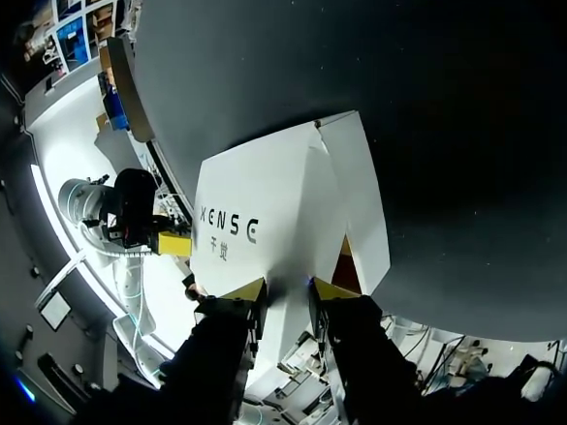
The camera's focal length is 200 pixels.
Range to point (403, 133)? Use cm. 9.7 centimeters
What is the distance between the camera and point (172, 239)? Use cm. 25.9 centimeters
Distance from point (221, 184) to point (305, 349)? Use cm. 561.8 centimeters
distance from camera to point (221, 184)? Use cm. 19.7 centimeters
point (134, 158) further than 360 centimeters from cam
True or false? false
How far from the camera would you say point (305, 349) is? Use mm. 4444 millimeters
